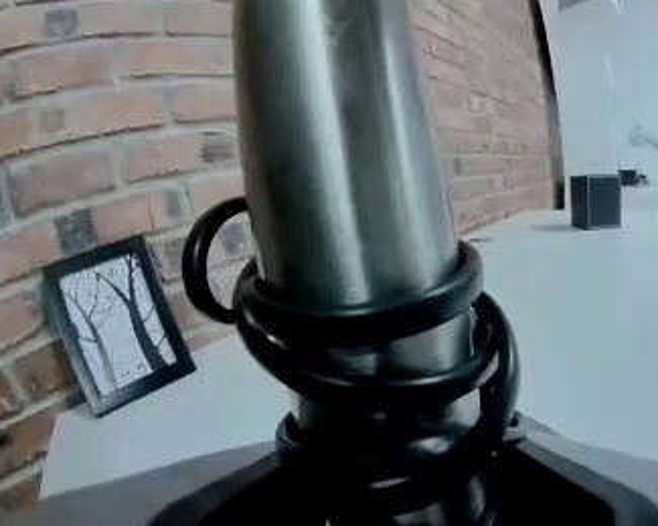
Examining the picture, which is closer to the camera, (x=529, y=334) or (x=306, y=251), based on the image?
(x=306, y=251)

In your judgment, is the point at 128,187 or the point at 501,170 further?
the point at 501,170

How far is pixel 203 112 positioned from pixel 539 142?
4.291 ft

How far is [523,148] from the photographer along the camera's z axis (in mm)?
949

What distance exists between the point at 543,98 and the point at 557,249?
1.17 meters

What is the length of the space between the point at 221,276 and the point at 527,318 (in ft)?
1.14

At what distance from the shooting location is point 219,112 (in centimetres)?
36.4

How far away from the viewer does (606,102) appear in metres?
0.99

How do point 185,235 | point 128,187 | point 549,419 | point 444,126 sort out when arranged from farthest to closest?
point 444,126 → point 185,235 → point 128,187 → point 549,419

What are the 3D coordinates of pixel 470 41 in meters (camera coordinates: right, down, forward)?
(0.360, -0.638, 0.703)

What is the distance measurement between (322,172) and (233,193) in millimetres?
355

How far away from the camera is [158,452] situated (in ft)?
0.64

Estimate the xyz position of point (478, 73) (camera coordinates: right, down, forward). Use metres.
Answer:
(0.395, -0.552, 0.731)

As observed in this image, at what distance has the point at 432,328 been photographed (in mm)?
56

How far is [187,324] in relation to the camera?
0.35 meters

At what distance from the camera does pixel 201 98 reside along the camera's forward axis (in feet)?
1.15

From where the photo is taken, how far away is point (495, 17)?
0.80m

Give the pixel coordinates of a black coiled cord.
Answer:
(387, 381)
